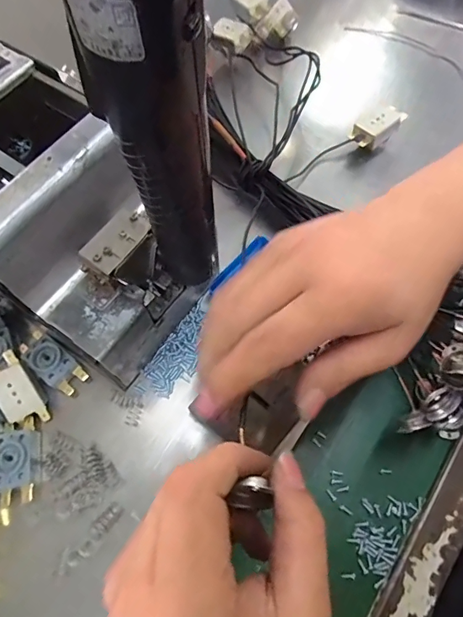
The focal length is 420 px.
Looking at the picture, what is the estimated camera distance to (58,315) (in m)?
0.264

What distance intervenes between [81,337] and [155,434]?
0.100 m

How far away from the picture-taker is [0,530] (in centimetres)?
29.2

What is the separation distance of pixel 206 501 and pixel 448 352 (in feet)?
0.643

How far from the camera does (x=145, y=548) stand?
0.143 meters

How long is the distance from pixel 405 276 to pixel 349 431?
18.7 centimetres

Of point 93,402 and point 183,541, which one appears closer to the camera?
point 183,541

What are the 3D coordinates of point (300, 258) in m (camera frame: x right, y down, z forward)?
(0.031, -0.023, 0.188)

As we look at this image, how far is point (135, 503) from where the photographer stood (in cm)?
29.3

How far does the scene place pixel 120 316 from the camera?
10.37 inches

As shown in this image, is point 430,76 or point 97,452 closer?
point 97,452

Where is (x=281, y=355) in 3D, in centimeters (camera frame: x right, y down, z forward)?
(2.1, 1.9, 17.3)

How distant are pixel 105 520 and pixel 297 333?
203 millimetres

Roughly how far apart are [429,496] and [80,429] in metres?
0.267

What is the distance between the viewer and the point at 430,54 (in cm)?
47.8

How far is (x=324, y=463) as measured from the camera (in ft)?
1.058

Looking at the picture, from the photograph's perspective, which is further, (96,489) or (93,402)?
(93,402)

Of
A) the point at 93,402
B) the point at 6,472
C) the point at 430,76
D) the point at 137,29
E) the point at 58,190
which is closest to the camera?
the point at 137,29

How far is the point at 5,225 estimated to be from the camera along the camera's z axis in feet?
0.705

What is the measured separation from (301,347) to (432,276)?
0.076 meters

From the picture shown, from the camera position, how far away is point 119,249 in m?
0.254

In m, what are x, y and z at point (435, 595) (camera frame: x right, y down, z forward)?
(0.141, 0.199, 0.287)

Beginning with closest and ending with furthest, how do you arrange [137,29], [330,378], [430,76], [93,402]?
[137,29], [330,378], [93,402], [430,76]
